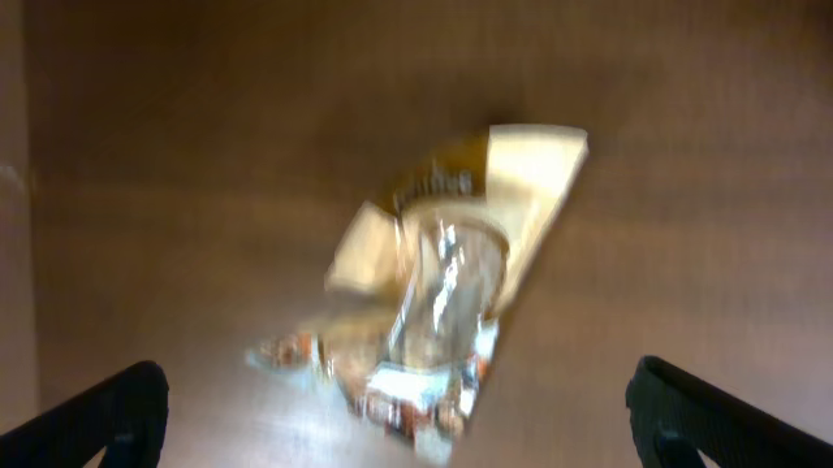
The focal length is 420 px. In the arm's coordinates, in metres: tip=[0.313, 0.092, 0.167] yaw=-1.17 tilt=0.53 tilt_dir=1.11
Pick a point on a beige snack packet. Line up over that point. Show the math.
Beige snack packet: pixel (440, 241)
Where the gripper would land: (512, 279)
Gap right in the image ≈ -0.036 m
Gap up in the image ≈ 0.023 m
Image right, in the arm's axes = (cos(yaw), sin(yaw)) = (cos(-1.17), sin(-1.17)) = (0.390, -0.921)
Image up, in the arm's axes = (-sin(yaw), cos(yaw)) = (0.921, 0.390)
Move = gap right × image right + gap up × image up = -0.036 × (0.390, -0.921) + 0.023 × (0.921, 0.390) = (0.007, 0.042) m
Goal = tip + move = (0.313, 0.092) + (0.007, 0.042) = (0.320, 0.134) m
Distance to move = √(0.007² + 0.042²) = 0.043 m
Lined up before moving (within 0.02 m)? 0.043 ≥ 0.02, so no
